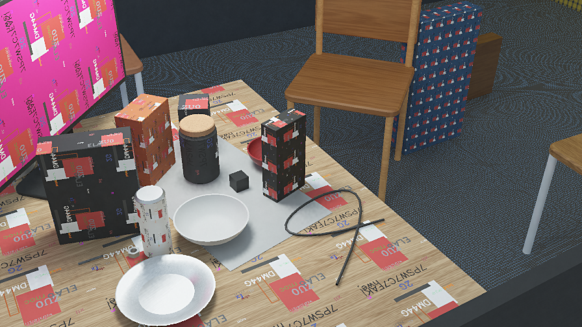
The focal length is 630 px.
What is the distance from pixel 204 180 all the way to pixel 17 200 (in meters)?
0.385

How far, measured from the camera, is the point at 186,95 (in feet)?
4.614

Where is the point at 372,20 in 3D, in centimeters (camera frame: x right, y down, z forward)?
(32.5, -57.2, 251.1)

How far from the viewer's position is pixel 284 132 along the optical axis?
47.67 inches

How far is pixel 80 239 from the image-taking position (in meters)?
1.185

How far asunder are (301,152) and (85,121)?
60.6 centimetres

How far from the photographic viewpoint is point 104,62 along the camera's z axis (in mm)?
1416

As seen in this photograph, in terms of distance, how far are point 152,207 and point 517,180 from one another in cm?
201.2

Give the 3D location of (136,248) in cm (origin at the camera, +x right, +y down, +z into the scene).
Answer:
(-28.5, 15.7, 115.9)

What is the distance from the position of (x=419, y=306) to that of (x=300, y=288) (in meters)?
0.203

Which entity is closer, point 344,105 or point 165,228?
point 165,228

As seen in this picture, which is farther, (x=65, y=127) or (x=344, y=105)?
(x=344, y=105)

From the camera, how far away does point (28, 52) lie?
115.7 cm

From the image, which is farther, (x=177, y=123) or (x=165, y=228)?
(x=177, y=123)

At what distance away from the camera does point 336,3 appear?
8.273 feet

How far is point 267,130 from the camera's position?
1206 millimetres

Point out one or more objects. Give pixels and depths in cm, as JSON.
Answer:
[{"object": "bowl", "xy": [211, 218], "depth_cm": 123.7}, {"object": "jar", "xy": [199, 148], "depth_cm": 128.2}, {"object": "box", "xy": [283, 154], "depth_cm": 123.5}]

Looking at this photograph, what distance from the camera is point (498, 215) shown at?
2497mm
